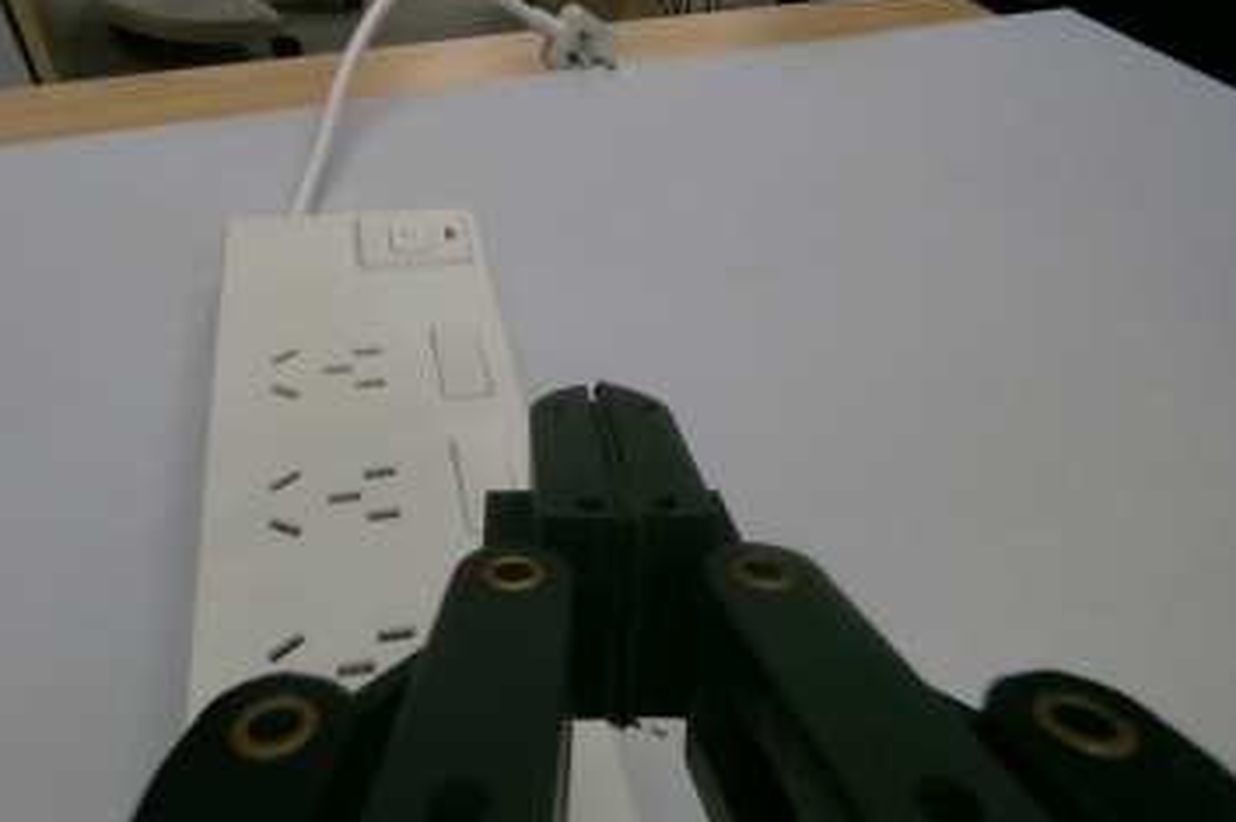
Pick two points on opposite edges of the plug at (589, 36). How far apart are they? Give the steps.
True size ≈ 4.0 cm
Edge pixels: (547, 36), (618, 36)
Apparent size = 618 − 547 = 71 px
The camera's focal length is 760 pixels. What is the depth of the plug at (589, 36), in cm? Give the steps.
Depth = focal length × true size ÷ apparent size = 760 × 4.0 ÷ 71 = 42.8 cm
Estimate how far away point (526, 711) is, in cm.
5.6
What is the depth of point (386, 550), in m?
0.180
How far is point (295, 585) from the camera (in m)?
0.172
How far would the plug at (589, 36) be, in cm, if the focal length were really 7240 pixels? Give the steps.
Depth = focal length × true size ÷ apparent size = 7240 × 4.0 ÷ 71 = 407.9 cm
